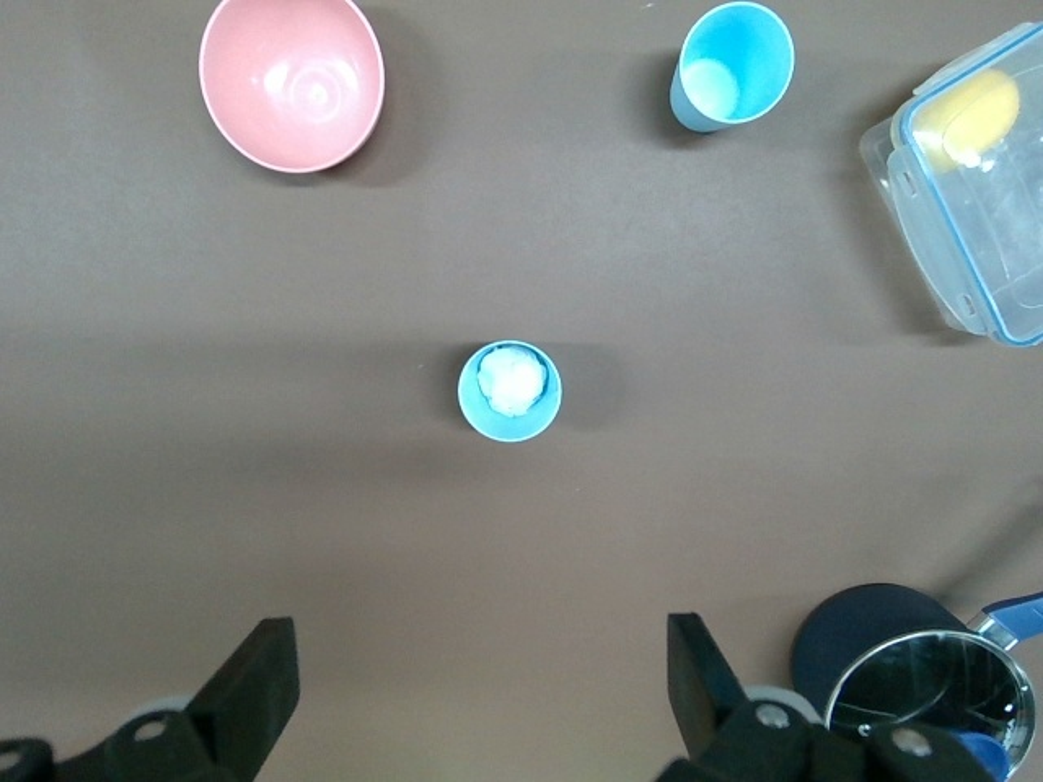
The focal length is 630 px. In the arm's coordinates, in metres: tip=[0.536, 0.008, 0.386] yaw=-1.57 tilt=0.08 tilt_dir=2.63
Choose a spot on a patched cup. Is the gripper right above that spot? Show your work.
Patched cup: at (507, 393)
Spot straight below the gripper: (525, 382)
Offset right in the picture ≈ -0.015 m
Offset up in the picture ≈ -0.009 m
Picture right, in the arm's axes = (cos(yaw), sin(yaw)) = (cos(-1.57), sin(-1.57)) = (0.001, -1.000)
Picture up, in the arm's axes = (-sin(yaw), cos(yaw)) = (1.000, 0.001)
Move = offset right · picture right + offset up · picture up = -0.015 · (0.001, -1.000) + (-0.009) · (1.000, 0.001) = (-0.009, 0.015) m
Goal = tip + move = (0.536, 0.008) + (-0.009, 0.015) = (0.527, 0.023) m
Distance to move = √((-0.009)² + 0.015²) = 0.017 m
Lined up (within 0.02 m)? 0.017 < 0.02, so yes
